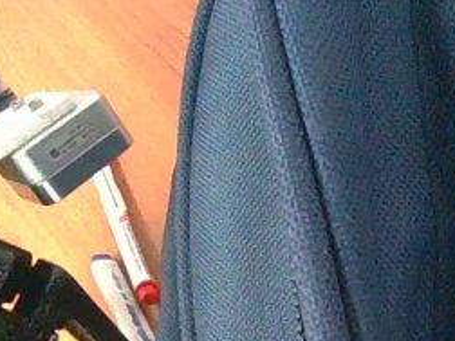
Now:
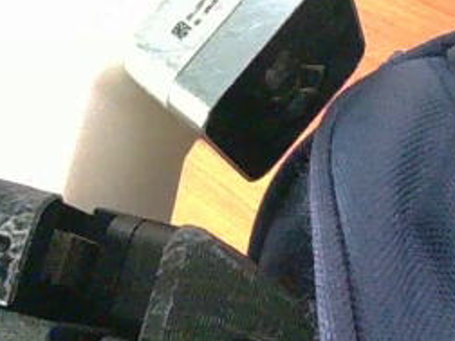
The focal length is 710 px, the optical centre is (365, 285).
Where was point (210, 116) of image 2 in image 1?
moved
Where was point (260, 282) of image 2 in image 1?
moved
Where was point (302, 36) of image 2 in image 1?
moved
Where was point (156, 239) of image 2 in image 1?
moved
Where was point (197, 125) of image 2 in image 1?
moved
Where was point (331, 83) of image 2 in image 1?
moved
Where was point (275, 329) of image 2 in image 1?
moved
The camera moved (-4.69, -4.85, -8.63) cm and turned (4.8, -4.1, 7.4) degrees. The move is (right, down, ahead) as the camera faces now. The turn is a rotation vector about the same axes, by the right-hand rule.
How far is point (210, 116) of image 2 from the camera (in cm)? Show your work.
Same point in image 1: it moved, so can't triangulate
Depth ≈ 13.7 cm
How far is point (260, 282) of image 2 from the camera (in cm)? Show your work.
Same point in image 1: it moved, so can't triangulate
Depth ≈ 12.6 cm
